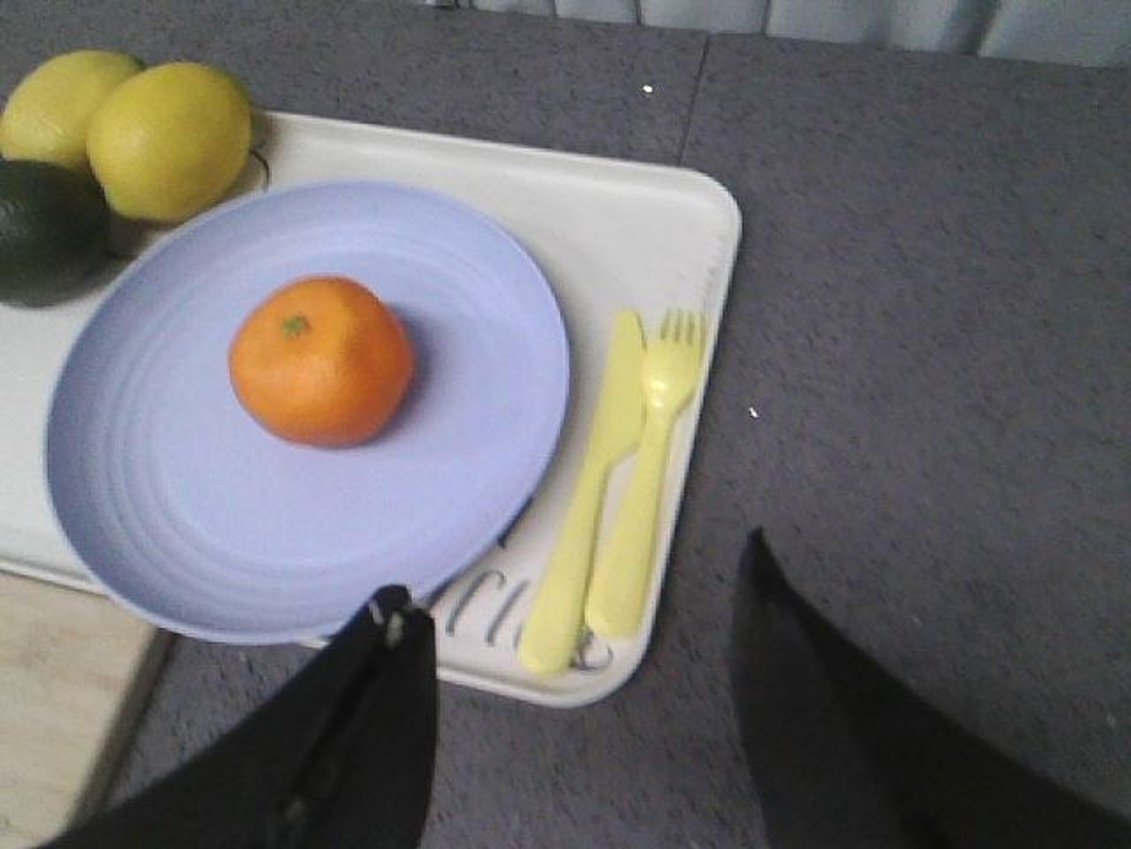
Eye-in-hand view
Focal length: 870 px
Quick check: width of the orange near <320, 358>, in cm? 6.8
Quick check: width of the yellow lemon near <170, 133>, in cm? 8.2
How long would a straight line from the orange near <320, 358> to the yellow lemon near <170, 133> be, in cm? 15.3
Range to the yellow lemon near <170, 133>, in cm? 40.1
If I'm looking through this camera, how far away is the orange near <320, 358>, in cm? 33.2
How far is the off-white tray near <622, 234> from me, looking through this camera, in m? 0.422
